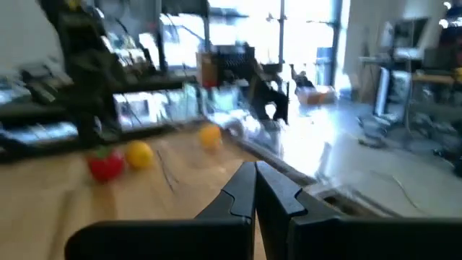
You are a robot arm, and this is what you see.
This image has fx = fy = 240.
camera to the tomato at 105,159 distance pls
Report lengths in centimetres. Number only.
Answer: 46.8
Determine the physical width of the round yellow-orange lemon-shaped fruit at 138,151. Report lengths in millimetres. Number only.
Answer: 60
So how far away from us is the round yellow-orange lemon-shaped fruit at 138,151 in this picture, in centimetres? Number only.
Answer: 52.6
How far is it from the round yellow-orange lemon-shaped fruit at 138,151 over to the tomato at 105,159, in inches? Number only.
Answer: 2.9
